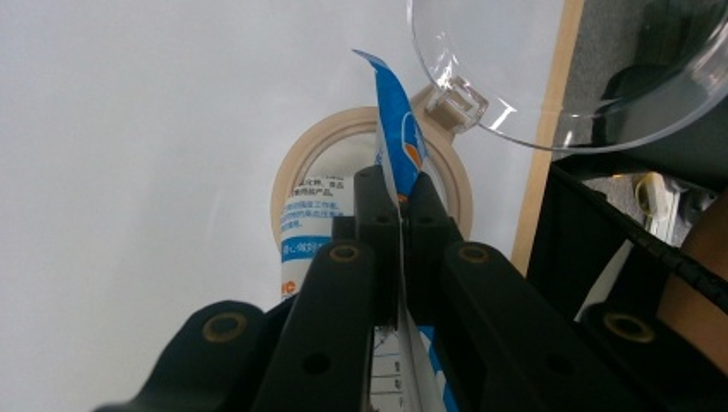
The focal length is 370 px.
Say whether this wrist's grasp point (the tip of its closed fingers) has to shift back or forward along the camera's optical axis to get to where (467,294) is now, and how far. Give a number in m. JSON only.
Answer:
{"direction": "back", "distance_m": 0.041}

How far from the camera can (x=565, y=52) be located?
27.7cm

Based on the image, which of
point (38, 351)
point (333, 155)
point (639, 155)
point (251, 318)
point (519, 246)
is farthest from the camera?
point (639, 155)

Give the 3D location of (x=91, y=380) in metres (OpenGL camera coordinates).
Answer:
(-0.149, -0.095, -0.203)

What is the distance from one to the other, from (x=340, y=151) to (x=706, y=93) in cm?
10.1

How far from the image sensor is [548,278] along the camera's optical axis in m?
0.33

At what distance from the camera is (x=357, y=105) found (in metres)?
0.24

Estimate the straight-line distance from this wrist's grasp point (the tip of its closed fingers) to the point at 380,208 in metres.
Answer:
0.01

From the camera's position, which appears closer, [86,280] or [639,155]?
[86,280]

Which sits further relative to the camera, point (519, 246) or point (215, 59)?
point (519, 246)

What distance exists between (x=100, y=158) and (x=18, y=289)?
80 mm

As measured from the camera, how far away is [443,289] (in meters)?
0.08

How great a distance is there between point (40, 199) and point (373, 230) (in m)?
0.21

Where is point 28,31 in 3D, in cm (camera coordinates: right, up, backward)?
(-17.8, 9.3, -19.7)

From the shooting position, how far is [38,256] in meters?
0.20

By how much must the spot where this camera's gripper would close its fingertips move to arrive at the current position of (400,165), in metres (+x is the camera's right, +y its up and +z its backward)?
(0.006, 0.007, -0.002)

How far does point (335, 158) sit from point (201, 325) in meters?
0.08

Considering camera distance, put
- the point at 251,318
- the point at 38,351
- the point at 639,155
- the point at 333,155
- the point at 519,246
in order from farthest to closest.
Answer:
the point at 639,155, the point at 519,246, the point at 38,351, the point at 333,155, the point at 251,318

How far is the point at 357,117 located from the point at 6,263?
0.21 meters

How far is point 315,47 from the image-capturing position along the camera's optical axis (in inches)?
9.07

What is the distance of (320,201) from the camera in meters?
0.12

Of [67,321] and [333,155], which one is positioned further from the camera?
[67,321]

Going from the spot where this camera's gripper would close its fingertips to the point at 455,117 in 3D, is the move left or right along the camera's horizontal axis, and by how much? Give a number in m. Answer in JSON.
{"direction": "right", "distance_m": 0.029}

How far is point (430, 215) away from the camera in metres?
0.09

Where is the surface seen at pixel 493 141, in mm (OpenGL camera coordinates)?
(91, 45, -260)

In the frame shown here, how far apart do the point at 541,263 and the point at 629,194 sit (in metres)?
0.84

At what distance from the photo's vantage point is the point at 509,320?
59 millimetres
